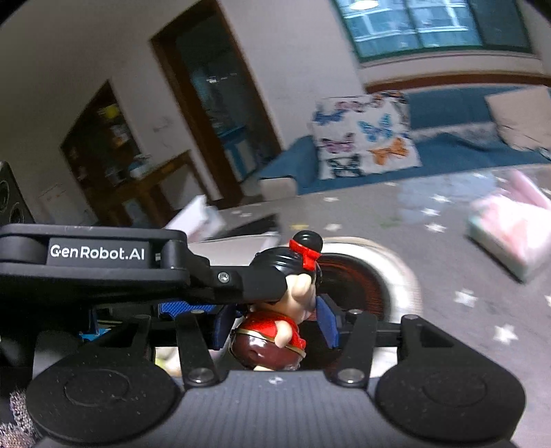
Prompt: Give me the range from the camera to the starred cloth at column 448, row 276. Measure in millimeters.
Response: 261 millimeters

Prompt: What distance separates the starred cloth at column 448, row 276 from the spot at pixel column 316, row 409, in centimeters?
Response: 29.8 centimeters

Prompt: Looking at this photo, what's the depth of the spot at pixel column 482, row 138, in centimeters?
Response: 118.6 centimeters

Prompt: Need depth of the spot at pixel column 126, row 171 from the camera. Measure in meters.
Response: 3.187 meters

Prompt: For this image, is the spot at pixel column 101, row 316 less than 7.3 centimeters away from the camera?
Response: no

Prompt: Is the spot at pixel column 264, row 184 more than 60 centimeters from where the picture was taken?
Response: yes

